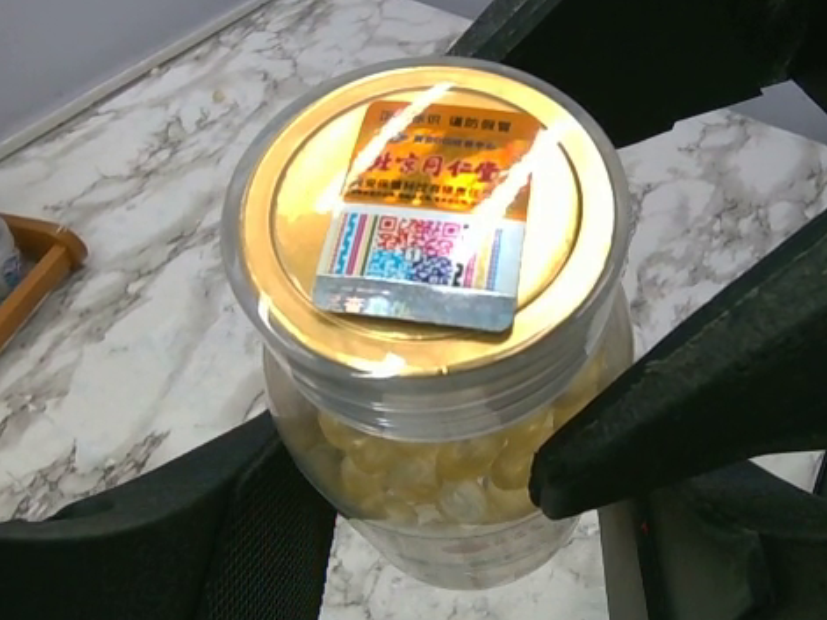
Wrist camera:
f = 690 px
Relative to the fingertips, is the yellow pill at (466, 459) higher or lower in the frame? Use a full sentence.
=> The yellow pill at (466, 459) is lower in the frame.
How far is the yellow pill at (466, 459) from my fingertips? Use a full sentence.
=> The gap between the jaw tips and the yellow pill at (466, 459) is about 0.070m.
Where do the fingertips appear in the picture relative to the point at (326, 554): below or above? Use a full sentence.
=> In the picture, the fingertips are above the point at (326, 554).
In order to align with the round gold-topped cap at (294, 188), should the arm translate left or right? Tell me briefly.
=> The round gold-topped cap lies to the gripper's left.
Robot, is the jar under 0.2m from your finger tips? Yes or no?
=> Yes
